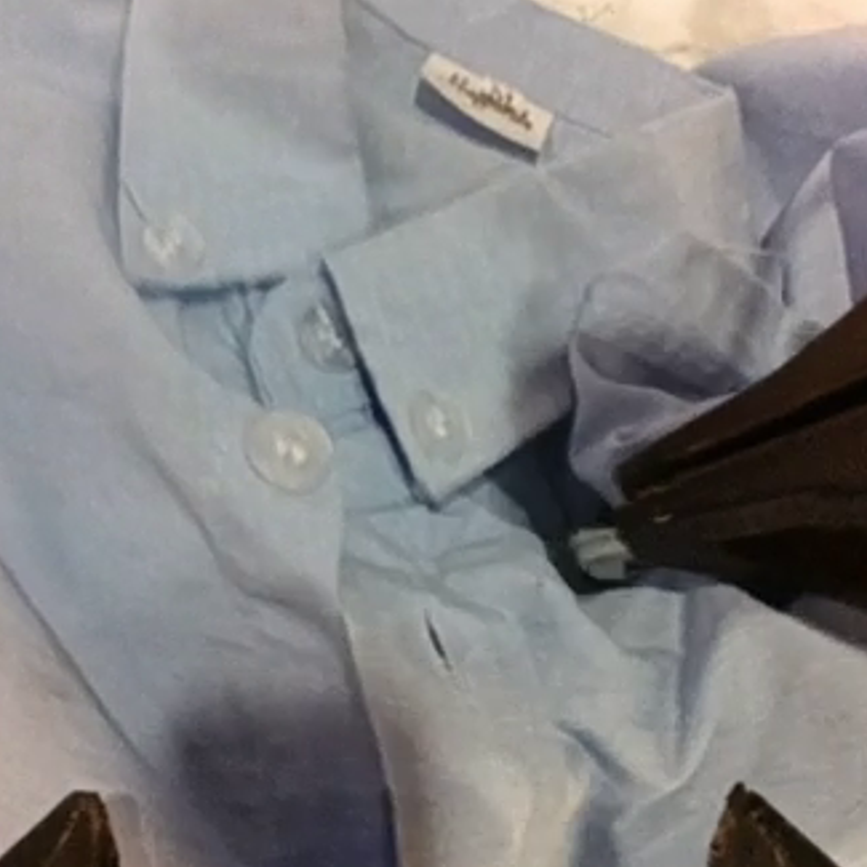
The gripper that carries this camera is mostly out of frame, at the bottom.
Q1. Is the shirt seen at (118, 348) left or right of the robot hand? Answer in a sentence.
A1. To bring the tool in line with the shirt seen at (118, 348), nudge it left.

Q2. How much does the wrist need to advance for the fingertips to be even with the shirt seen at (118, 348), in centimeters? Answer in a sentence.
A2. To be level with the shirt seen at (118, 348), the gripper must still advance 7.1 centimeters.

